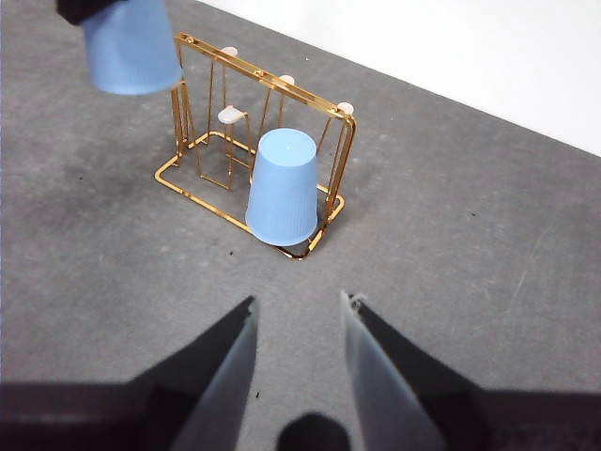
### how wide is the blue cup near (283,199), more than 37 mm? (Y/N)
Y

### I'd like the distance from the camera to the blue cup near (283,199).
Approximately 41.1 cm.

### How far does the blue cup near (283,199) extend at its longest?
I'd put the blue cup near (283,199) at 12.4 cm.

